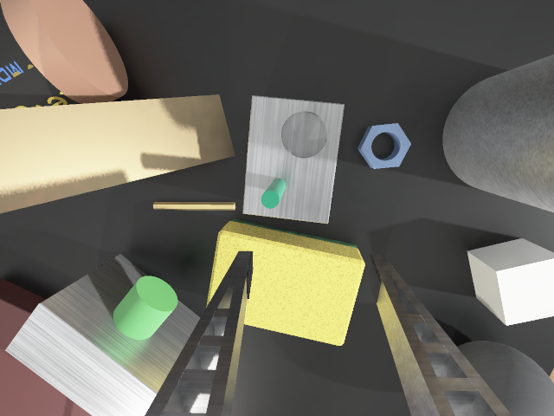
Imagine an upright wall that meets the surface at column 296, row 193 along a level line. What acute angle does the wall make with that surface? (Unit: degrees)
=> 90°.
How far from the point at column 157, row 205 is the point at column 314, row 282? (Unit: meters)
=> 0.118m.
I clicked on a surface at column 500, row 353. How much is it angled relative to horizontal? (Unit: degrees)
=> 88°.
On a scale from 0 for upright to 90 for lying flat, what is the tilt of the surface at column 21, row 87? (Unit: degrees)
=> 55°.
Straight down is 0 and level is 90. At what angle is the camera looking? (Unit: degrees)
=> 13°.
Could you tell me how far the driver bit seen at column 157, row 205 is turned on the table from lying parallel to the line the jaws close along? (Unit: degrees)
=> 2°.
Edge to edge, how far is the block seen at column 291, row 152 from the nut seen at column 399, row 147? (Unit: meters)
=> 0.015m.
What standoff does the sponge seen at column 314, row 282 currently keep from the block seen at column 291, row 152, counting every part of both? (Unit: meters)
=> 0.014m.
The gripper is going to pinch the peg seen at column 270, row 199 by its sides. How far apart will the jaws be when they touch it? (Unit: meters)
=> 0.008m.
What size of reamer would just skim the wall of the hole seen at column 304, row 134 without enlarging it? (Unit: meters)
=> 0.025m.
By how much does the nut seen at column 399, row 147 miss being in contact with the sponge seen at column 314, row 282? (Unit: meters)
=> 0.053m.
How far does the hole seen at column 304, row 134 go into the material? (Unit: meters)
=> 0.005m.
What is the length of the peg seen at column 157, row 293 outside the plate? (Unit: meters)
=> 0.025m.
